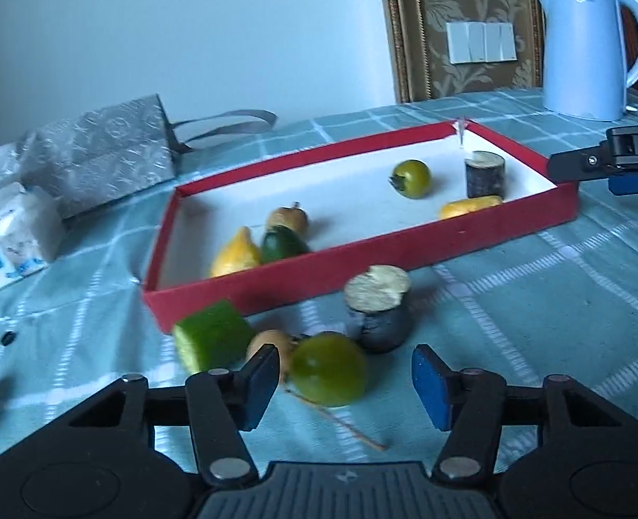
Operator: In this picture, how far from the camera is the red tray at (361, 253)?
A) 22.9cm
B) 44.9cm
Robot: A
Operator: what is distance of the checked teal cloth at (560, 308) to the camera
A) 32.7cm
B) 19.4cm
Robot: B
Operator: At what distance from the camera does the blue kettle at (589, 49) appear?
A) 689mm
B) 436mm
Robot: B
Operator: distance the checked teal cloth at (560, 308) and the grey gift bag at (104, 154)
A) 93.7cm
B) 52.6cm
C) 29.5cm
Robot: B
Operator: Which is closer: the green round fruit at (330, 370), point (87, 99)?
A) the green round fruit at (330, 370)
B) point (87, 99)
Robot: A
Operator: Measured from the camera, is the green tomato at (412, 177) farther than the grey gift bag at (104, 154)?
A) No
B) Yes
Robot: A
